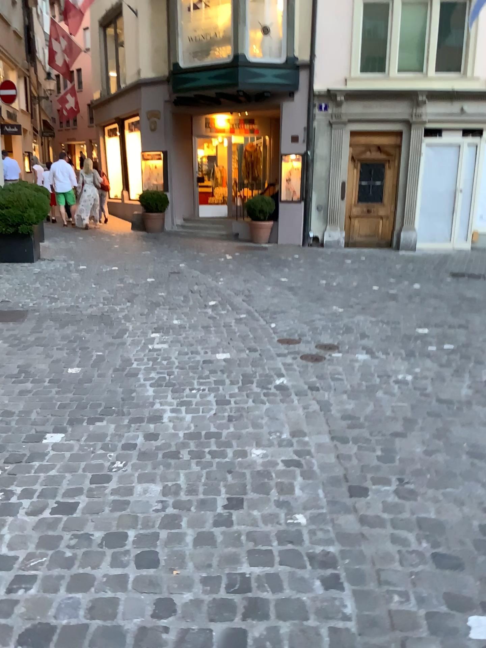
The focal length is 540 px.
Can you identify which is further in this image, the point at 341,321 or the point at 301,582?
the point at 341,321

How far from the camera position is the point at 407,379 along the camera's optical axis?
3.59 metres

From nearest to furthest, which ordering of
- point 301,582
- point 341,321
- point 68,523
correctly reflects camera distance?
point 301,582, point 68,523, point 341,321

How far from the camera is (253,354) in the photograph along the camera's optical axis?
4156 mm

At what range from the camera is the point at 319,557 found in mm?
1908

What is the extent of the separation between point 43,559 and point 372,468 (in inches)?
57.6

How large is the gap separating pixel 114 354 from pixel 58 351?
1.41ft

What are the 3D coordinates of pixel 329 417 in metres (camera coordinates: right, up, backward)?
(0.50, -0.58, -3.07)

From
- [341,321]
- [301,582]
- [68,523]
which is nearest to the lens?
[301,582]

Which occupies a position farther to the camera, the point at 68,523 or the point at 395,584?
the point at 68,523

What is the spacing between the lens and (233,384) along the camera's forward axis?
3535mm

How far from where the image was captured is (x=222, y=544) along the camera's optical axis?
196 cm

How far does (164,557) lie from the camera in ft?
6.22

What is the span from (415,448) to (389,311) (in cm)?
241

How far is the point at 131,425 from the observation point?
2924mm

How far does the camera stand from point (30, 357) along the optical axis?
156 inches

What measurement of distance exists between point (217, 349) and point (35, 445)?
72.8 inches

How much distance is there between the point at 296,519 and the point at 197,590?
526 mm

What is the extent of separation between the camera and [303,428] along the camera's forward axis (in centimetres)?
294

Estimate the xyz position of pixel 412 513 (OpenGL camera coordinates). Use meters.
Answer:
(0.69, -0.80, -2.18)

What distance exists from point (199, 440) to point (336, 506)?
2.73 feet

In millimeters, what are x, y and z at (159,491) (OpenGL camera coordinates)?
(-351, -741, -2287)
